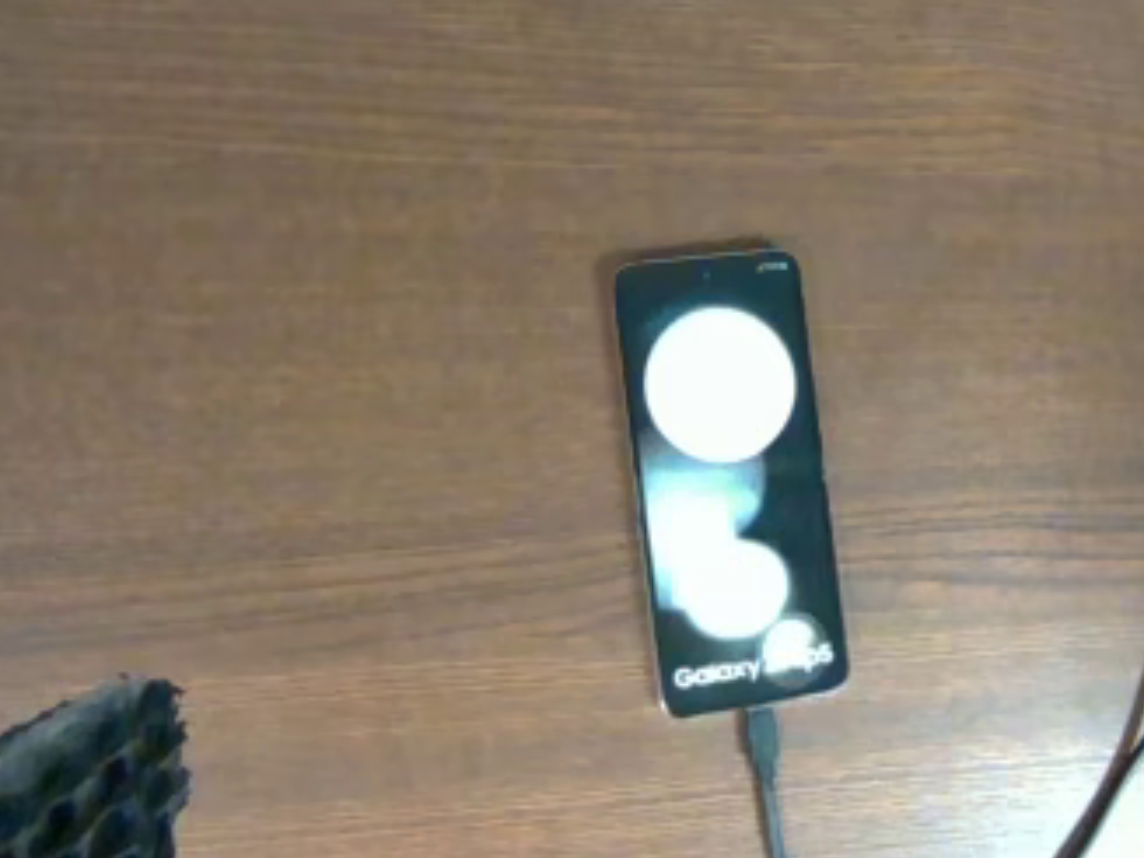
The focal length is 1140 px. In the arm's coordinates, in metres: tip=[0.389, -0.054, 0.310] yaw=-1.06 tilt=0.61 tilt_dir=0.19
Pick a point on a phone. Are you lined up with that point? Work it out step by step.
Phone: at (722, 414)
Going straight down, the gripper lands at: (534, 553)
Offset right in the picture ≈ 0.066 m
Offset up in the picture ≈ 0.050 m
Picture right, in the arm's axes = (cos(yaw), sin(yaw)) = (cos(-1.06), sin(-1.06)) = (0.489, -0.872)
Picture up, in the arm's axes = (-sin(yaw), cos(yaw)) = (0.872, 0.489)
Move = offset right × picture right + offset up × picture up = 0.066 × (0.489, -0.872) + 0.050 × (0.872, 0.489) = (0.076, -0.033) m
Goal = tip + move = (0.389, -0.054) + (0.076, -0.033) = (0.465, -0.087) m
Length of the move = √(0.076² + (-0.033)²) = 0.083 m
Lined up (within 0.02 m)? 0.083 ≥ 0.02, so no
